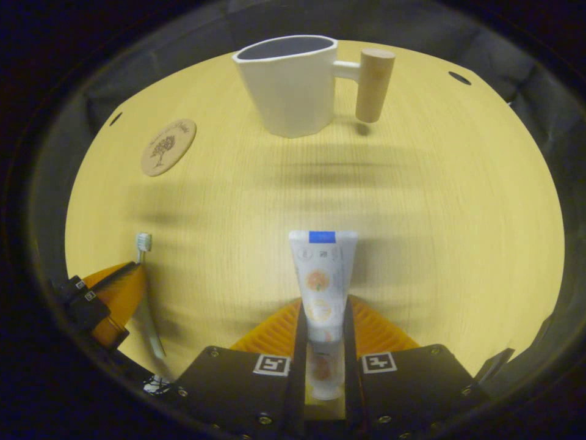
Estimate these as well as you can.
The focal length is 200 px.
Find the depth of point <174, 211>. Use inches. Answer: Approximately 6.9 inches.
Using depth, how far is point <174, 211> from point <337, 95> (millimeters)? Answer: Around 225 millimeters, point to point.
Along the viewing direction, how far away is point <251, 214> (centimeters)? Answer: 16.1 centimeters from the camera.
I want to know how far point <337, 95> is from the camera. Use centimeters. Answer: Looks like 17.7 centimeters.
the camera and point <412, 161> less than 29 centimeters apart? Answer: yes
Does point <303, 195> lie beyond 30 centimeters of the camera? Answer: no
